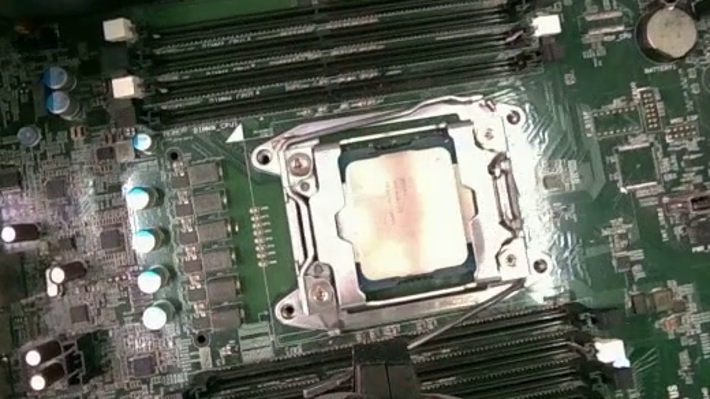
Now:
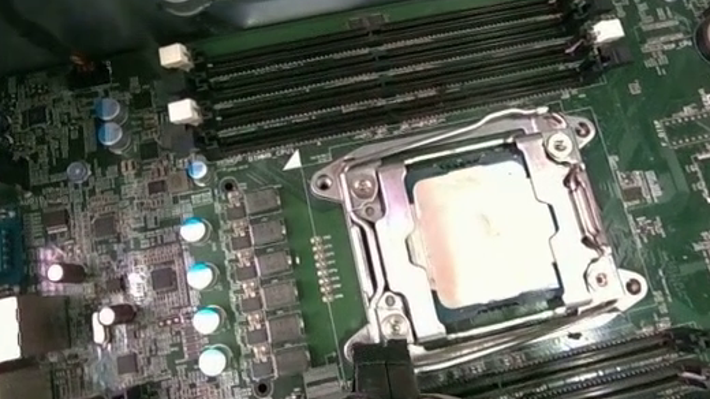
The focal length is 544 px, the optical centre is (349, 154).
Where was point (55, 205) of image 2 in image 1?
[7, 167]
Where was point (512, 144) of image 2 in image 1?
[444, 129]
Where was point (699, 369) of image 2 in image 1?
[583, 343]
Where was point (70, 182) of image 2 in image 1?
[21, 145]
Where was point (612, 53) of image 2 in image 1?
[545, 51]
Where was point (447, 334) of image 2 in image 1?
[366, 301]
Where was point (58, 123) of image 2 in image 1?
[7, 86]
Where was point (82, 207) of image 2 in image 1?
[34, 169]
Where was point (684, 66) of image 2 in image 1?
[621, 58]
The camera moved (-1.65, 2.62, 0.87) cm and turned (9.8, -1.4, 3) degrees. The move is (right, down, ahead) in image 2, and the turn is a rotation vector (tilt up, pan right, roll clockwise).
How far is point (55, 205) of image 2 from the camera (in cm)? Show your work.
Same point in image 1: (7, 167)
Lens distortion: small
Without the rotation = (7, 167) rotated by (-9.8, 1.4, -3) degrees = (22, 278)
Shift in y = 278 - 205 = 73 px
Pixels from centre = 278 - 154 = 124 px
Depth = (focal length * move down - pixels from centre * move ahead) / shift = (544 * 2.62 - 124 * 0.87) / 73 = (1425.28 - 107.88) / 73 = 1317.4 / 73 = 18.0 cm
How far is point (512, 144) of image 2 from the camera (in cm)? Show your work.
Same point in image 1: (444, 129)
Lens distortion: small
Without the rotation = (444, 129) rotated by (-9.8, 1.4, -3) degrees = (459, 217)
Shift in y = 217 - 144 = 73 px
Pixels from centre = 217 - 154 = 63 px
Depth = (focal length * move down - pixels from centre * move ahead) / shift = (544 * 2.62 - 63 * 0.87) / 73 = (1425.28 - 54.81) / 73 = 1370.47 / 73 = 18.8 cm
